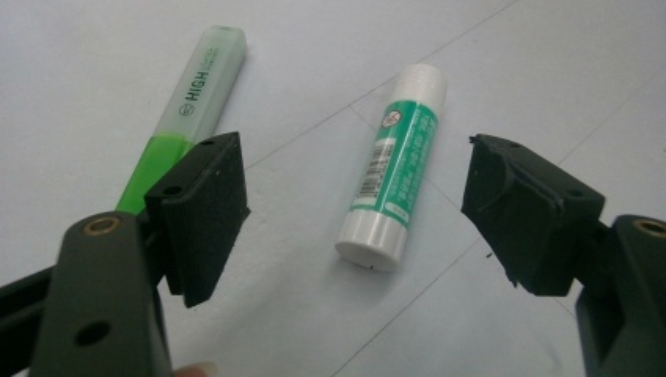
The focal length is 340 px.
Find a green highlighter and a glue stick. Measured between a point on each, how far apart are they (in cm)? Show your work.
Green highlighter: pixel (190, 117), depth ≈ 15.9 cm
Glue stick: pixel (373, 234), depth ≈ 12.2 cm
Difference across the image ≈ 9.5 cm
Depth difference = 15.9 − 12.2 = 3.7 cm
Straight-line distance = √(difference across the image² + depth difference²) = √(9.5² + 3.7²) = 10.2 cm
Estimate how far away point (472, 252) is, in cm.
14.3
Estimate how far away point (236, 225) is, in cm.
10.4
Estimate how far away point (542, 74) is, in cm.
19.3
